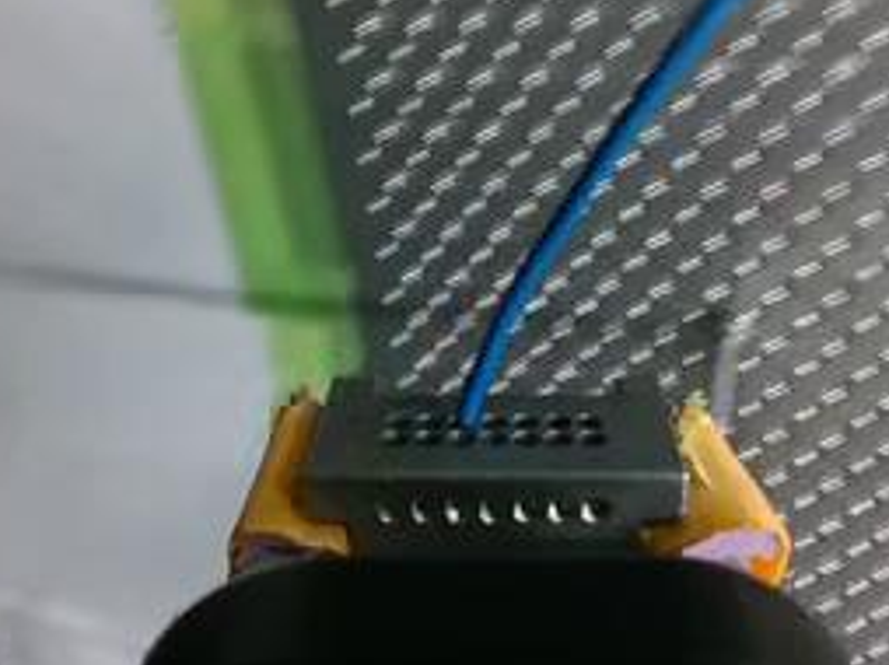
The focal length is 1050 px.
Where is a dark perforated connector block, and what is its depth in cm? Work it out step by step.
Position in the image: (551, 481)
Edges: (306, 465), (680, 465)
Span in pixels = 680 − 306 = 374 px
True span ≈ 4.4 cm
Depth = focal length × true span / span in pixels = 1050 × 4.4 / 374 = 12.4 cm
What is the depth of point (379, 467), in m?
0.123
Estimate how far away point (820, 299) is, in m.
0.372
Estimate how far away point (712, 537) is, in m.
0.121
